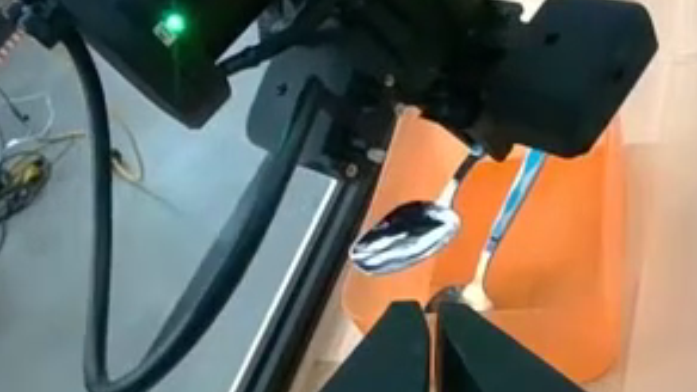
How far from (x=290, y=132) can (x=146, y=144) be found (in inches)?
98.60

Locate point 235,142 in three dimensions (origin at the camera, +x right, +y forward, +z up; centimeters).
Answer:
(-35.5, 244.2, 16.8)

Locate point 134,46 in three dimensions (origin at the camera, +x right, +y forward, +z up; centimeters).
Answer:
(-6.4, 23.1, 4.4)

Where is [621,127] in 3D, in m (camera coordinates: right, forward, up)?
(0.170, 0.479, 0.042)

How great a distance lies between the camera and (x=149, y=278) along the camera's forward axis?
2114 millimetres

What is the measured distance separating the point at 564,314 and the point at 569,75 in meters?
0.110

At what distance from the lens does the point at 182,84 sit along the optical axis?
242mm

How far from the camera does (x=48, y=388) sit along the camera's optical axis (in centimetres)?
194.8

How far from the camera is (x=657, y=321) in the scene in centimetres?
37.2

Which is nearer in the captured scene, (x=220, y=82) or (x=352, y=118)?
(x=220, y=82)

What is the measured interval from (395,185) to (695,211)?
16.6 cm

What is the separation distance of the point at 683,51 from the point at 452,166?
0.171 meters

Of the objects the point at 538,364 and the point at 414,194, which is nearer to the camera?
the point at 538,364

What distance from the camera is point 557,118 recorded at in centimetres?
26.9

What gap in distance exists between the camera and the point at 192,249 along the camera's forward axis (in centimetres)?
212.5

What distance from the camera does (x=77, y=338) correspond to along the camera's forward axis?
2.050 m

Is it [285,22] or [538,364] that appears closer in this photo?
[538,364]

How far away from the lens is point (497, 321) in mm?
341

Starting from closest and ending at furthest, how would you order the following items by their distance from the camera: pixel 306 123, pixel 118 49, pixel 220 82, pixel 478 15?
1. pixel 118 49
2. pixel 220 82
3. pixel 306 123
4. pixel 478 15

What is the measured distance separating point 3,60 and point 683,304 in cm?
398.8

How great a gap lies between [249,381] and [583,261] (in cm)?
19.7

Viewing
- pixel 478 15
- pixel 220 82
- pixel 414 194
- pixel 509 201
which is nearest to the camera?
pixel 220 82

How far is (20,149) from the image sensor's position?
9.899ft
